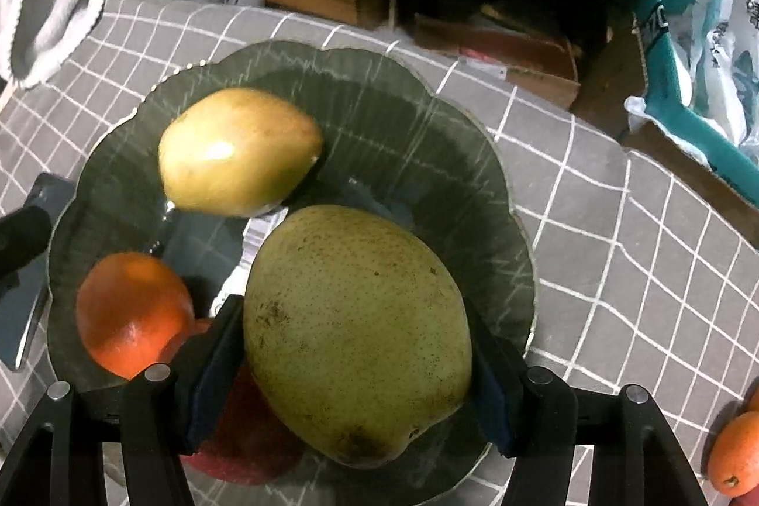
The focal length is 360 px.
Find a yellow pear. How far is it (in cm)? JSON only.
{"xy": [237, 152], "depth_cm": 15.0}
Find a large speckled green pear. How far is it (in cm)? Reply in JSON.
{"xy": [357, 331], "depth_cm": 7.7}
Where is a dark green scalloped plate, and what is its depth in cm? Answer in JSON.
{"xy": [421, 114], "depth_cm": 16.3}
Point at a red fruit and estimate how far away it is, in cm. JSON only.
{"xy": [240, 451], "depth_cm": 10.9}
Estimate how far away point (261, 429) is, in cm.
11.5
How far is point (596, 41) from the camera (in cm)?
43.0
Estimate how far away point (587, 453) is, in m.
0.121
